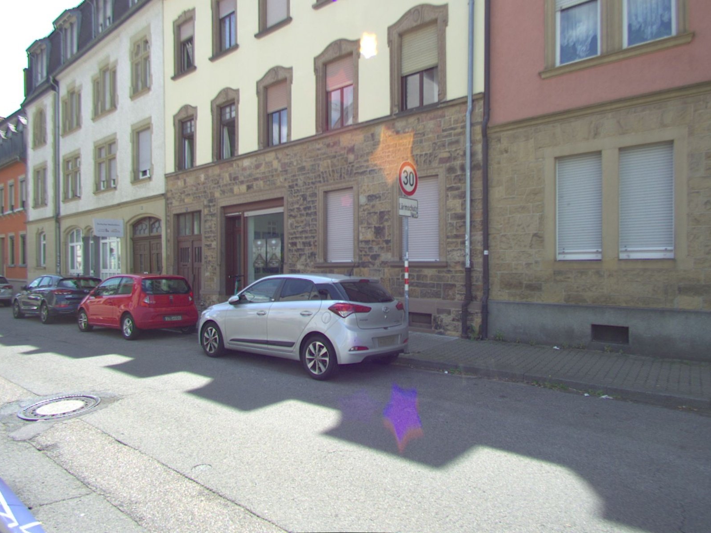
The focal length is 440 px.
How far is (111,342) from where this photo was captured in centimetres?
980

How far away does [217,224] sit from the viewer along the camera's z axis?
560 inches

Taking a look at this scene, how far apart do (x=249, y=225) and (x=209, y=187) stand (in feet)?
6.40

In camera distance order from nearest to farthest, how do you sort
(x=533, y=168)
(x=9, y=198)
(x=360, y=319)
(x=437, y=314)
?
(x=360, y=319), (x=533, y=168), (x=437, y=314), (x=9, y=198)

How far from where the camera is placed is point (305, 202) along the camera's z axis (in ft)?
38.7

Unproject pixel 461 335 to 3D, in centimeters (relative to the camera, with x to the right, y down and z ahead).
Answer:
(216, 137, 907)

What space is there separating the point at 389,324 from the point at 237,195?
8.67 metres

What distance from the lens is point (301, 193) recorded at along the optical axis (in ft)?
39.1

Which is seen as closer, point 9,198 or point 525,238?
point 525,238

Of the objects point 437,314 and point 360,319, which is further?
point 437,314

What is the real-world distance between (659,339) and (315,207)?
7.80 m

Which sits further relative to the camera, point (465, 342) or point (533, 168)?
point (465, 342)

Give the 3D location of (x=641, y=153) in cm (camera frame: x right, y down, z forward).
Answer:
(473, -181, 742)

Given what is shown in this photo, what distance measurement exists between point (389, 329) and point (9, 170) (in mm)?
32106

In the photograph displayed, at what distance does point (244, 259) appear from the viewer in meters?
15.8

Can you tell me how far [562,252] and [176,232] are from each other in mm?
13051

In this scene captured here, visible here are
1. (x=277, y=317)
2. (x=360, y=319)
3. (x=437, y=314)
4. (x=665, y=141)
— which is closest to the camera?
(x=360, y=319)

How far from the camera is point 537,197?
819 centimetres

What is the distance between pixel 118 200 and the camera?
60.9ft

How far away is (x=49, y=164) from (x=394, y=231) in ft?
72.2

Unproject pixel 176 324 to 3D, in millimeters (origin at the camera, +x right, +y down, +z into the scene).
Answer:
(-4123, 1282, 10100)

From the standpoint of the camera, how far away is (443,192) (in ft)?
30.7

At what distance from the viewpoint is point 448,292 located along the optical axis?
9280 mm
